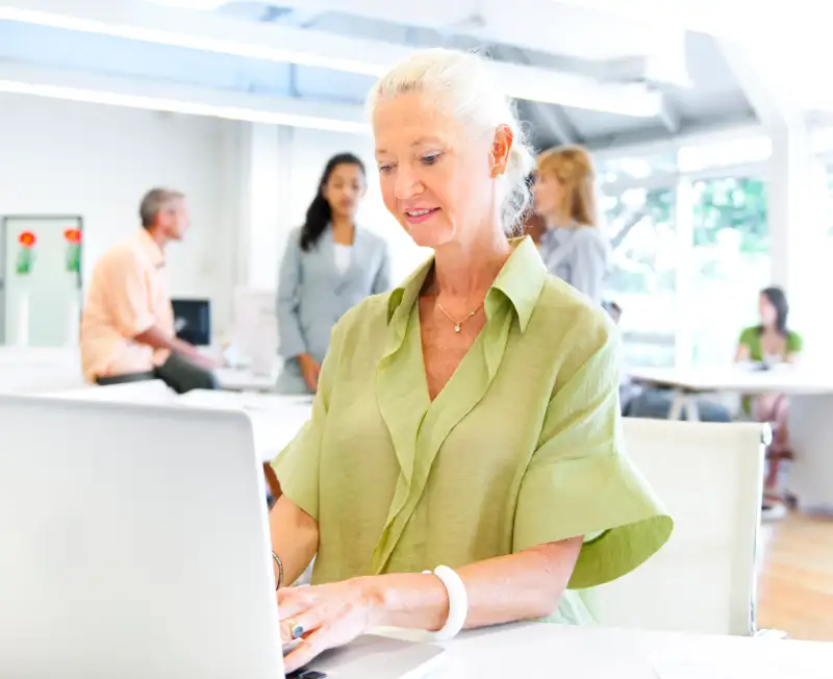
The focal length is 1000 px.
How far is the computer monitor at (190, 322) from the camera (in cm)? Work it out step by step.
Edges: (193, 298), (193, 345)
True size ≈ 30.2 cm
Size in the image = 345 - 298 = 47 px
Distance = focal length × true size / size in the image = 1000 × 30.2 / 47 = 642.6 cm
